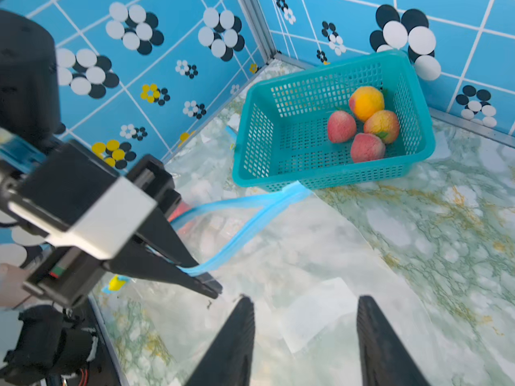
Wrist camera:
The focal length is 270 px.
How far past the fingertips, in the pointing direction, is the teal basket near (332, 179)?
36.8 centimeters
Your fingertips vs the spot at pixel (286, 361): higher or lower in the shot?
higher
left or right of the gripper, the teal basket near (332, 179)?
right
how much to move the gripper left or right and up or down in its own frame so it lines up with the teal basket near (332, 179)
right by 6.0 centimeters; down by 16.9 centimeters
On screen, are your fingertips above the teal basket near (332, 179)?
no
